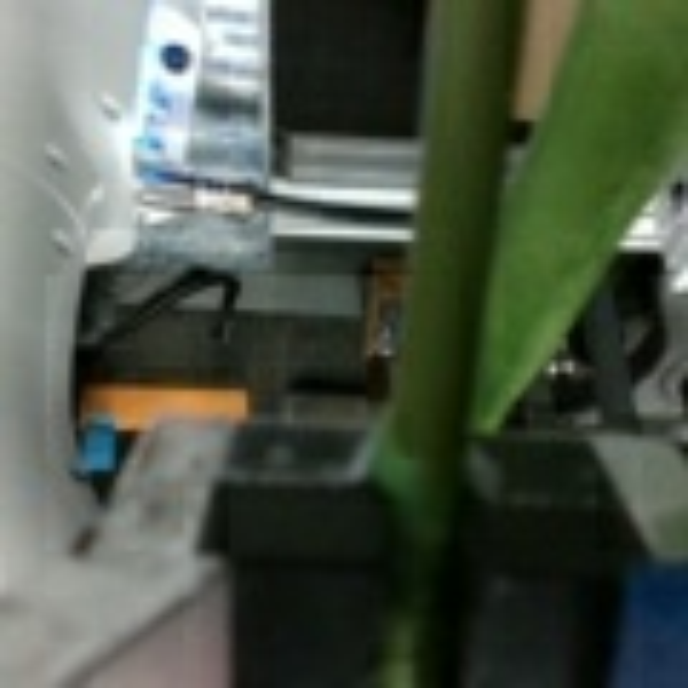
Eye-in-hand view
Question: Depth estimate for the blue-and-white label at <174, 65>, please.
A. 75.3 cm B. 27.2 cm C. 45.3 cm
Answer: C. 45.3 cm

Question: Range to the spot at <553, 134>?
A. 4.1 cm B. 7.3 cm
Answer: B. 7.3 cm

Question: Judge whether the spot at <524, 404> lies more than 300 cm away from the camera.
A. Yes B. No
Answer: B. No

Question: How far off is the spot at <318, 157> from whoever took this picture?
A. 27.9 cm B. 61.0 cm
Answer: B. 61.0 cm

